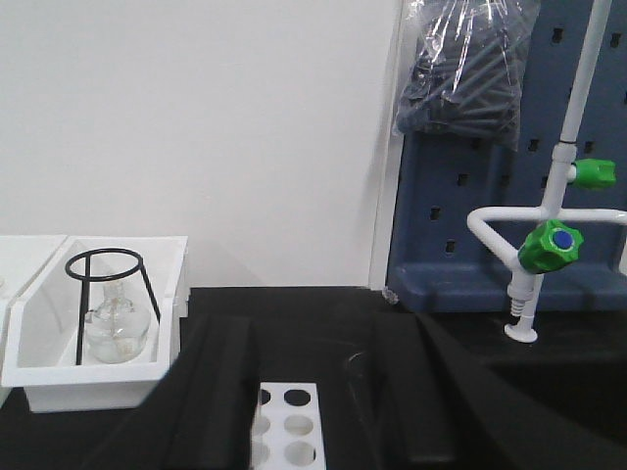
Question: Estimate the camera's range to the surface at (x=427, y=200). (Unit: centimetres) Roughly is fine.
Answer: Somewhere near 75 cm.

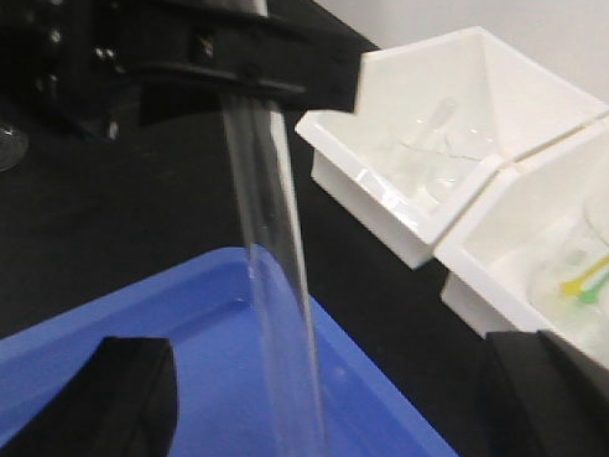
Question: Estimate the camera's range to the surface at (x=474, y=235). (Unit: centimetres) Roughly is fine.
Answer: Somewhere near 43 cm.

